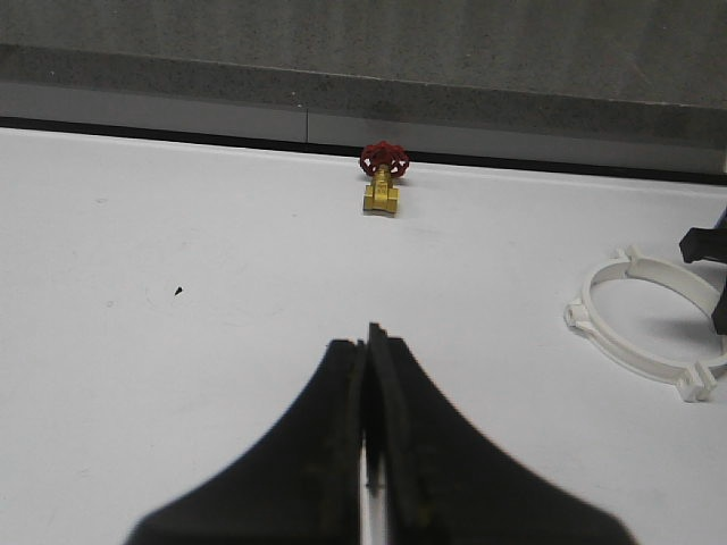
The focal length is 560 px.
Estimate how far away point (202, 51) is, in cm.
56.9
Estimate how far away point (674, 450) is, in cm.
37.8
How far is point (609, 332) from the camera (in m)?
0.435
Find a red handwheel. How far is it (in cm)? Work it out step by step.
Location: (377, 153)
Edge pixels: (361, 156), (408, 161)
Apparent span = sqrt((408 - 361)^2 + (161 - 156)^2) = 47 px
Real span ≈ 5.0 cm
Distance = focal length * real span / apparent span = 560 * 5.0 / 47 = 59.6 cm
